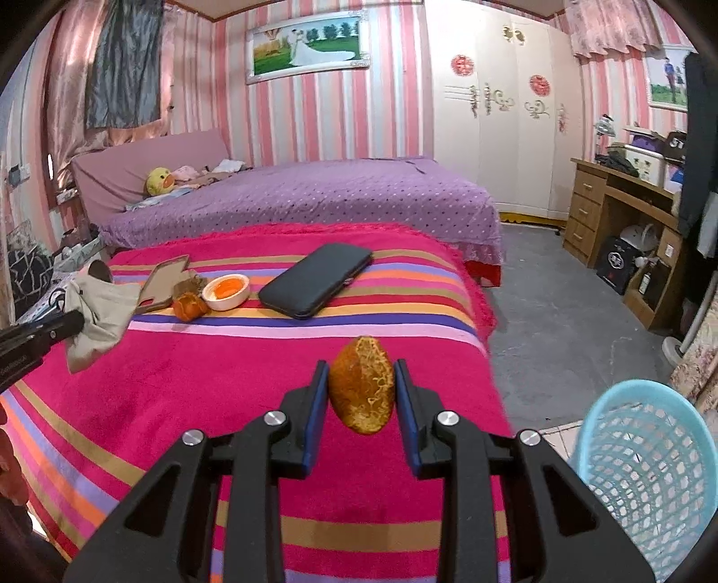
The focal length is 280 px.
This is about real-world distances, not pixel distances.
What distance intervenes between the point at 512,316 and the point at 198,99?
11.231 feet

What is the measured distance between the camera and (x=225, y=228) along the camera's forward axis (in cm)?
104.5

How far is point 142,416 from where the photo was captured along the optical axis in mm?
167

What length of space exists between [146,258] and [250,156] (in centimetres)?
282.0

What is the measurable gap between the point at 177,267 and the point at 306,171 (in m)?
1.42

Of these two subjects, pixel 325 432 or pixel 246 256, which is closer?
pixel 325 432

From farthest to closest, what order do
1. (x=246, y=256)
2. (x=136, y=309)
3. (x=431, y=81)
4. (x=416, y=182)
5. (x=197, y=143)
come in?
(x=197, y=143)
(x=431, y=81)
(x=416, y=182)
(x=246, y=256)
(x=136, y=309)

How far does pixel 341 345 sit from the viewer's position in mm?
246

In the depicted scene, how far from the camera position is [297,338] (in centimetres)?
25.7

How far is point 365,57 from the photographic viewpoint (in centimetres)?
204.1

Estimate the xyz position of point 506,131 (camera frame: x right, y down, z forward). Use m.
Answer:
(1.270, -1.415, 1.838)

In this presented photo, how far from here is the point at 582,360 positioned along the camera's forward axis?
809 mm

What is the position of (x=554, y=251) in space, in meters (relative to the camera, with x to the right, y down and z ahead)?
(1.483, -0.329, 1.709)

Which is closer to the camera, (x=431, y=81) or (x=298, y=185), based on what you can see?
(x=298, y=185)

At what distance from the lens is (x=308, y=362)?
230 millimetres

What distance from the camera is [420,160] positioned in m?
2.05

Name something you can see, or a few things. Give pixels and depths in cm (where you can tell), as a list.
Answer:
- light-blue mesh basket (641,471)
- white bowl (226,292): 32.3 cm

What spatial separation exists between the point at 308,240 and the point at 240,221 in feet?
2.45
